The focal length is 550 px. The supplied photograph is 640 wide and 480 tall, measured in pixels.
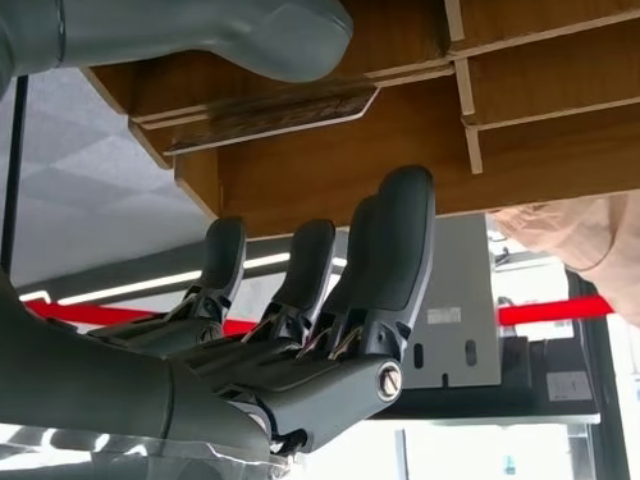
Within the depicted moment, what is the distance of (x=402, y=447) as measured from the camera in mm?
3884

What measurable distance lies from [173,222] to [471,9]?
3.26 metres

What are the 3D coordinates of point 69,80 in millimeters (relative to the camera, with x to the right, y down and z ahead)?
(-783, -502, 1760)

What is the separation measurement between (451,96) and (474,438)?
154.26 inches

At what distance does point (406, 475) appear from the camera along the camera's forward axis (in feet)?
12.61

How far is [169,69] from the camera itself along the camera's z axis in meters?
0.17

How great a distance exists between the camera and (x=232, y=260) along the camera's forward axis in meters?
0.19

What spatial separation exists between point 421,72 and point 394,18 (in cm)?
1.7

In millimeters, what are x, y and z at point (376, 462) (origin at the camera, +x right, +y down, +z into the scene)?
(377, 1463, 3584)

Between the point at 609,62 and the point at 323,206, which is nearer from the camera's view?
the point at 609,62

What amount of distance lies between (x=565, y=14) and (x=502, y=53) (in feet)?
0.10

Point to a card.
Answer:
[268, 115]

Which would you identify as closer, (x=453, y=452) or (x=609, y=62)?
(x=609, y=62)

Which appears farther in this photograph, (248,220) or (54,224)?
(54,224)

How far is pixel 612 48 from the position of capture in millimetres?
152

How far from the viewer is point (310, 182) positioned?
0.20m

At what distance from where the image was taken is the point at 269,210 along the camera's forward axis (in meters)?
0.20

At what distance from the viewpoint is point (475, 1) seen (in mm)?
141
